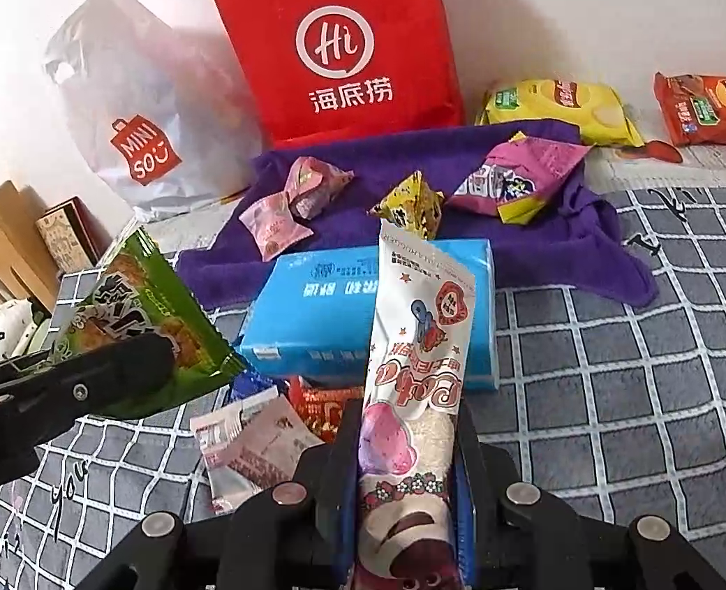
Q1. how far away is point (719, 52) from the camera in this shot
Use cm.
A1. roughly 36.1 centimeters

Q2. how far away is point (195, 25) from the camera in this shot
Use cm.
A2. roughly 48.6 centimeters

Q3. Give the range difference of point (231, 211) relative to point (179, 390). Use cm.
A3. roughly 37.0 centimeters

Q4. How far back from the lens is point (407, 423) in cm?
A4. roughly 9.8 centimeters

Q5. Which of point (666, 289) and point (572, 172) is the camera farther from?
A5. point (572, 172)

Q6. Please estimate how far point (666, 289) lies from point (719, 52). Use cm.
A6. roughly 43.3 centimeters

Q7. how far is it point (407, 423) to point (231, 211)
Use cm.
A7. roughly 47.0 centimeters

